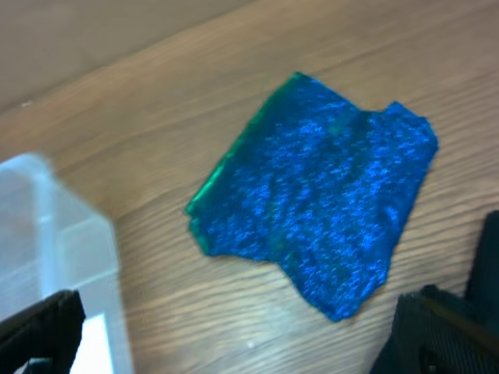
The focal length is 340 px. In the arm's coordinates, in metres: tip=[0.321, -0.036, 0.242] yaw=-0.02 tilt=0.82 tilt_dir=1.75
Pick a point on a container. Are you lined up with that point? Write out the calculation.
Container: at (10, 242)
Spot straight below the gripper: (293, 315)
Gap right in the picture ≈ -0.324 m
Gap up in the picture ≈ 0.077 m
Picture right, in the arm's axes = (cos(yaw), sin(yaw)) = (cos(-0.02), sin(-0.02)) = (1.000, -0.020)
Picture up, in the arm's axes = (-sin(yaw), cos(yaw)) = (0.020, 1.000)
Move = gap right × picture right + gap up × picture up = -0.324 × (1.000, -0.020) + 0.077 × (0.020, 1.000) = (-0.322, 0.083) m
Goal = tip + move = (0.321, -0.036) + (-0.322, 0.083) = (-0.001, 0.047) m
Distance to move = √((-0.322)² + 0.083²) = 0.333 m
Lined up (within 0.02 m)? 0.333 ≥ 0.02, so no
